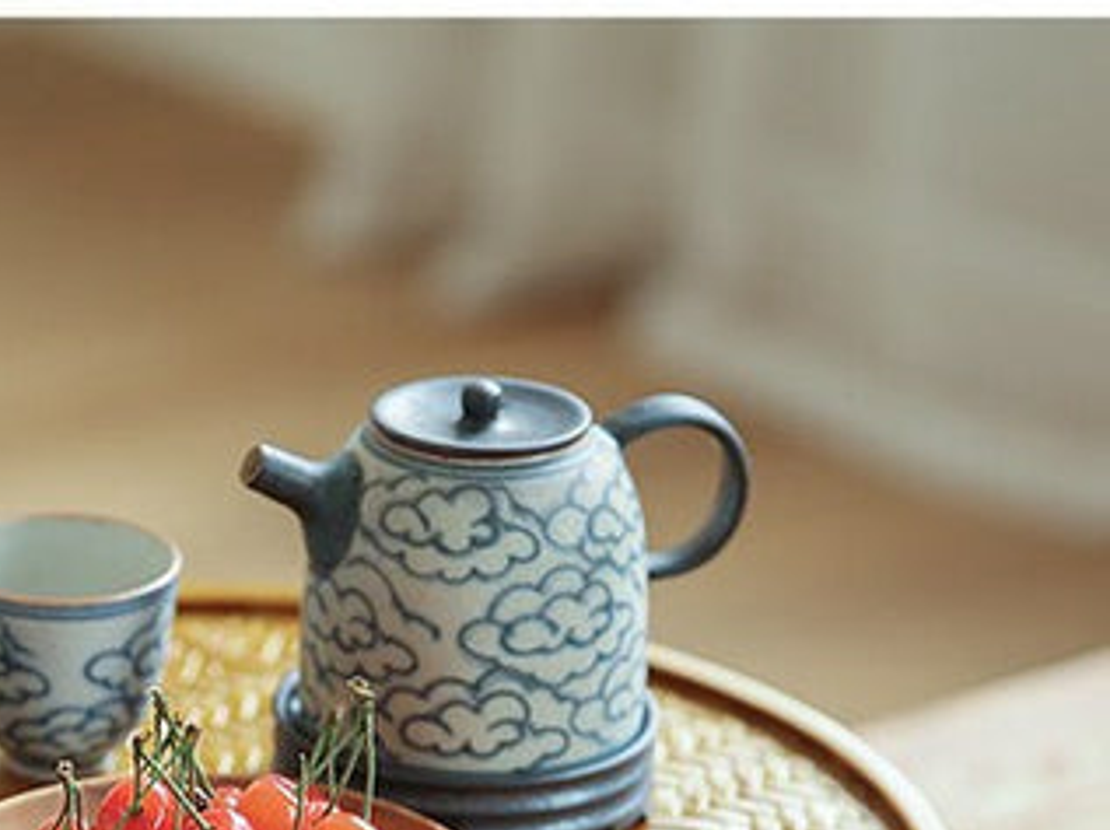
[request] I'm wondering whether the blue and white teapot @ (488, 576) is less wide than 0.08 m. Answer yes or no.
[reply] no
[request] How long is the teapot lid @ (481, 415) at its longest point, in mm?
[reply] around 57 mm
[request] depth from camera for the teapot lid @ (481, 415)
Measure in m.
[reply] around 1.288 m
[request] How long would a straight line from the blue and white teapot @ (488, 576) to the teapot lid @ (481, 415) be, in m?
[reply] around 0.043 m
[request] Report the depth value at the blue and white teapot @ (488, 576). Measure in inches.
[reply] around 50.4 in
